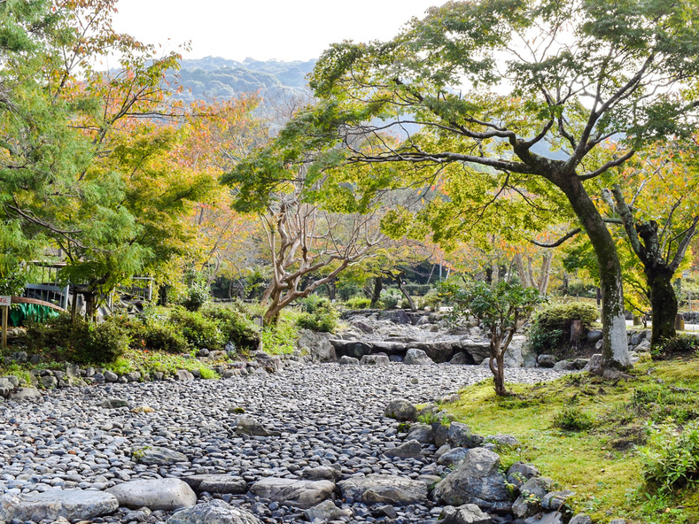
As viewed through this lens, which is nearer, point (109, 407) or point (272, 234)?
point (109, 407)

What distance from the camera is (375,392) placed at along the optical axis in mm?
9780

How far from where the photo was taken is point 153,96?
11643 millimetres

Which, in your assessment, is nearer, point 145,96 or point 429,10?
point 429,10

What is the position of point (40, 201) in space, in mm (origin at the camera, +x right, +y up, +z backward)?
(-4657, 914, -7982)

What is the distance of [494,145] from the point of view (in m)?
10.3

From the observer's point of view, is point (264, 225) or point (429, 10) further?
point (264, 225)

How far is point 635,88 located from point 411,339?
36.5ft

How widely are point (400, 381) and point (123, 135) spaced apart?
7677 millimetres

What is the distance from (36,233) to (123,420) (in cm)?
329

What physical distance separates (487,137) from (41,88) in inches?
273

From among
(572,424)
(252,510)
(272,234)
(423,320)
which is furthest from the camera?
(423,320)

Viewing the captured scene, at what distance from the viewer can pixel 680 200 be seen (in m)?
9.15

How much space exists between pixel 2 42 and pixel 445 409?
7.96 metres

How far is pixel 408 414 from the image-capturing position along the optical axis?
7.31 m

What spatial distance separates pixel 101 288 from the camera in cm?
1057

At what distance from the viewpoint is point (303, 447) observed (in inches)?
236

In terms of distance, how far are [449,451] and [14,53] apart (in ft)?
25.6

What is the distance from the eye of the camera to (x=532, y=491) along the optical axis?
12.6ft

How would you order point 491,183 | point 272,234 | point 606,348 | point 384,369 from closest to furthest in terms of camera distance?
point 606,348, point 491,183, point 384,369, point 272,234

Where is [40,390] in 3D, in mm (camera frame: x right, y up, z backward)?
(-4747, -1981, -8136)

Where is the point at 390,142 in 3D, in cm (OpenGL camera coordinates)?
(99, 290, -1259)

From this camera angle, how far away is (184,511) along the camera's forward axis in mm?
3745
